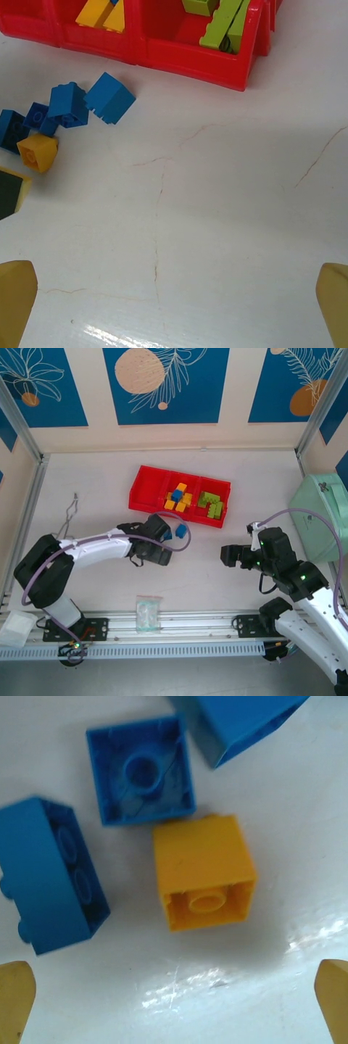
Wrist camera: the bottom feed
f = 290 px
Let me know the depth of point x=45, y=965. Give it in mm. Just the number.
123

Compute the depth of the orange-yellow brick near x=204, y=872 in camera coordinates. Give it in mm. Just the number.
91

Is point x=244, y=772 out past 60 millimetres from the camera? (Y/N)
Y.

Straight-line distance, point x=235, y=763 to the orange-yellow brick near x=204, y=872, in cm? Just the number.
5.2

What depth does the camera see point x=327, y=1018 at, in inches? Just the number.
3.5

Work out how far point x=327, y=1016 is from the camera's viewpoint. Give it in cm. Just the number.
8.9

